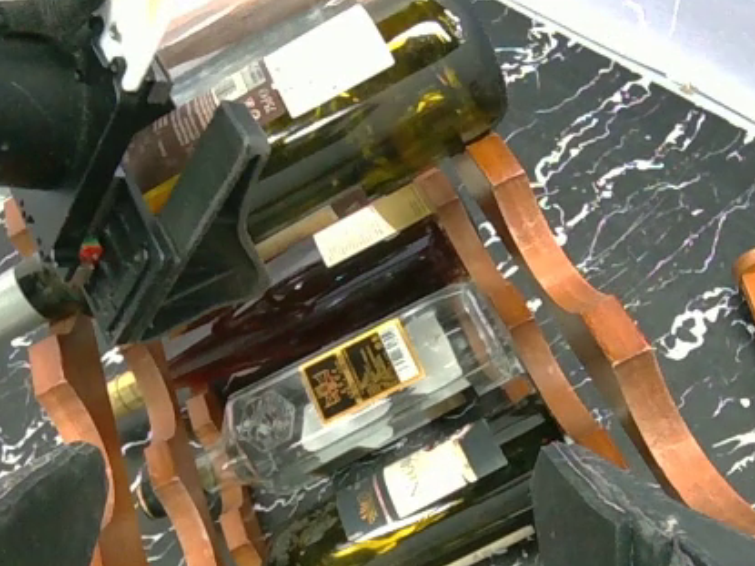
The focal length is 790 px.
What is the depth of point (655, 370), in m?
0.27
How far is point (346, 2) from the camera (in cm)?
37.5
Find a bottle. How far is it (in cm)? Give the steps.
Pixel: (373, 95)
Endpoints: (279, 49), (356, 186)
Size in the image = sqrt((356 - 279)^2 + (186 - 49)^2) = 157 px
Real size: about 6.3 cm
Depth = focal length * real size / size in the image = 790 * 6.3 / 157 = 31.7 cm
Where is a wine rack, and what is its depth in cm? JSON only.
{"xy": [481, 181], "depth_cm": 33.5}
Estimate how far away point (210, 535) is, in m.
0.42
